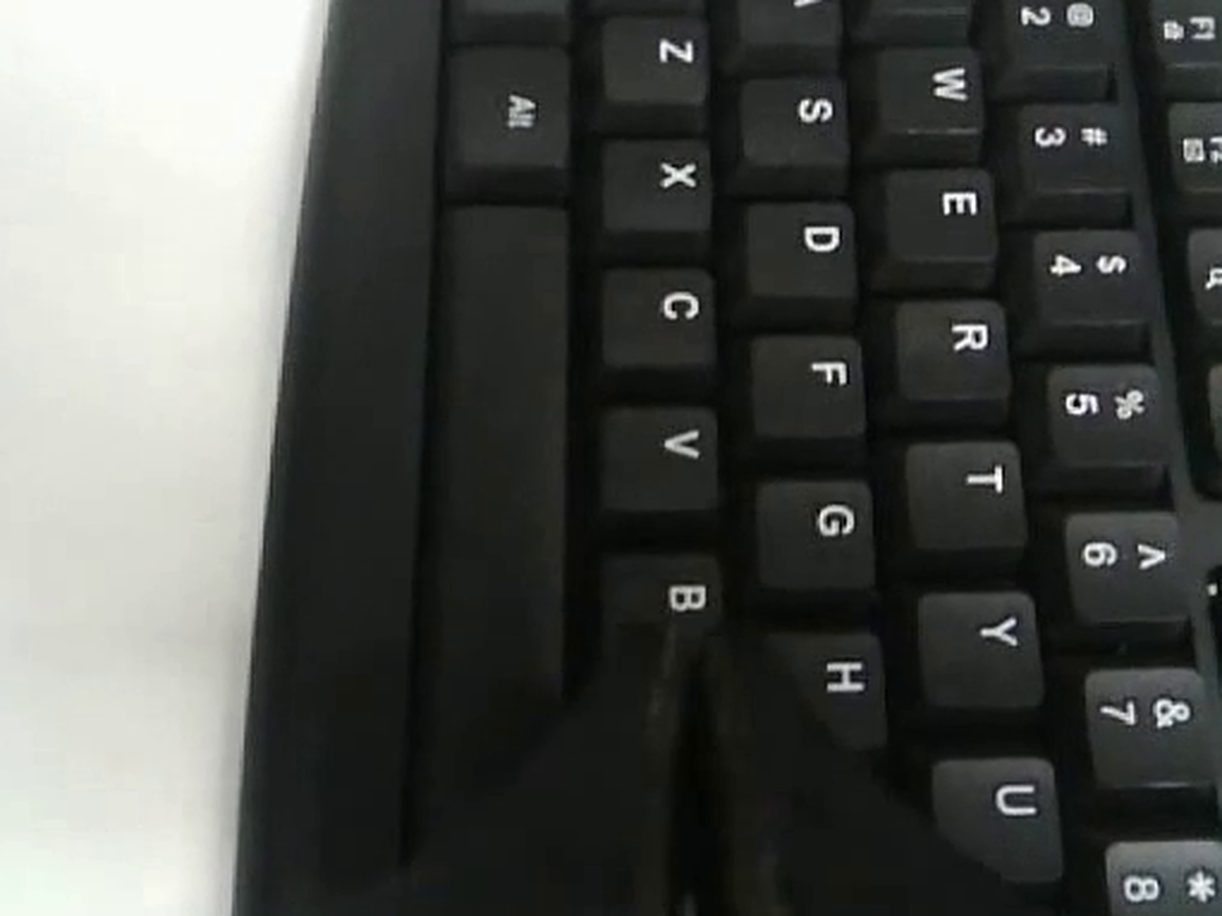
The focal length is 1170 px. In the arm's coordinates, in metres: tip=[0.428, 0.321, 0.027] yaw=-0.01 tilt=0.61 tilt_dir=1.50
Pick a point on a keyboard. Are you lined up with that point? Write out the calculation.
Keyboard: at (823, 245)
Where the gripper would land, going straight down: (681, 762)
Offset right in the image ~ 0.018 m
Offset up in the image ~ 0.065 m
Image right, in the arm's axes = (cos(yaw), sin(yaw)) = (cos(-0.01), sin(-0.01)) = (1.000, -0.010)
Image up, in the arm's axes = (-sin(yaw), cos(yaw)) = (0.010, 1.000)
Move = offset right * image right + offset up * image up = 0.018 * (1.000, -0.010) + 0.065 * (0.010, 1.000) = (0.019, 0.065) m
Goal = tip + move = (0.428, 0.321) + (0.019, 0.065) = (0.447, 0.386) m
Length of the move = sqrt(0.019**2 + 0.065**2) = 0.068 m
Lined up (within 0.02 m)? 0.068 >= 0.02, so no
